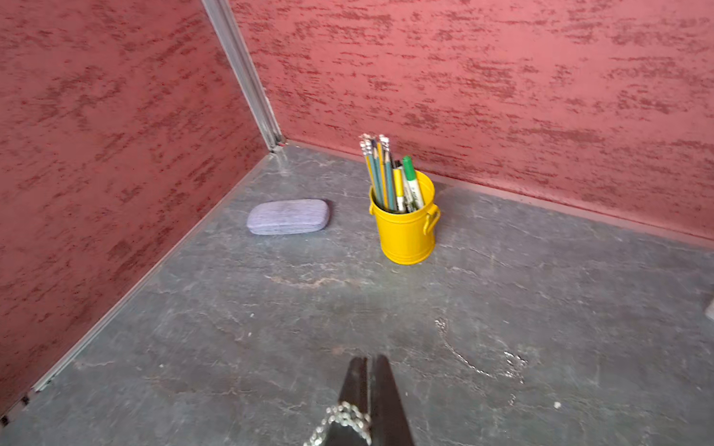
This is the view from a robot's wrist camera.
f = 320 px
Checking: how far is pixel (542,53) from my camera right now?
40.6 centimetres
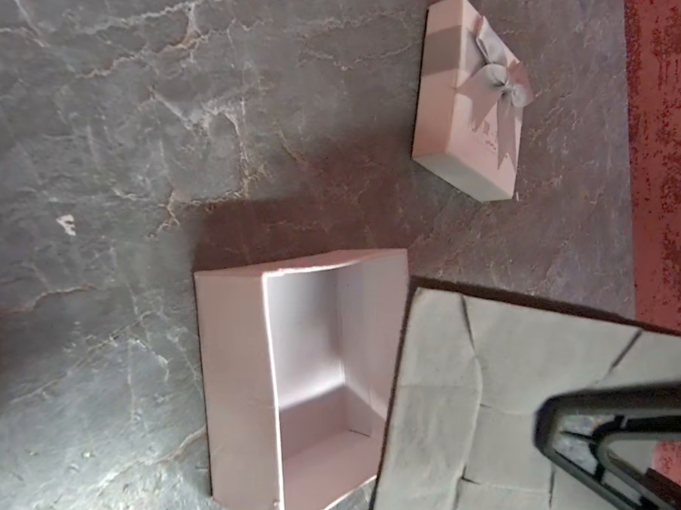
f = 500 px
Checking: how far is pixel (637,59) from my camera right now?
58.8 centimetres
